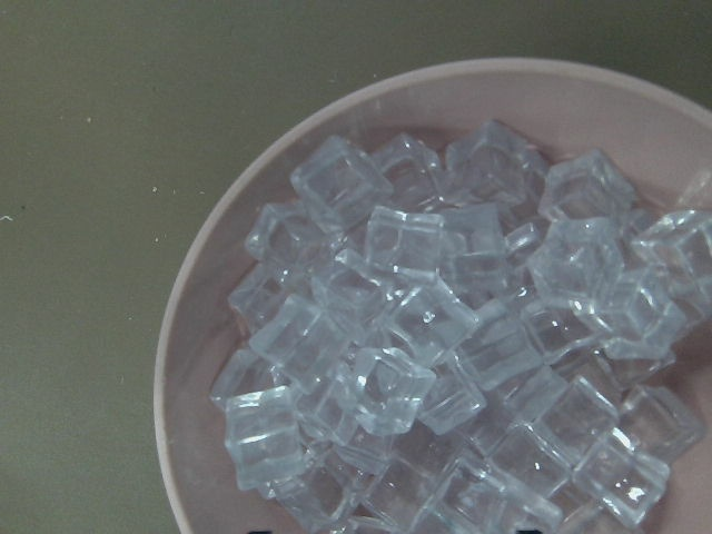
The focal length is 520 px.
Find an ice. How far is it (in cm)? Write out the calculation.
Position in the image: (339, 186)
Edge pixels: (309, 213), (368, 157)
Span in the image = sqrt((368 - 309)^2 + (213 - 157)^2) = 81 px
Physical span ≈ 2.6 cm
Depth = focal length * physical span / span in the image = 520 * 2.6 / 81 = 16.7 cm
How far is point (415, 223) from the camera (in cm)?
17.0
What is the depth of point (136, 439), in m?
0.27
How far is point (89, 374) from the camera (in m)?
0.27
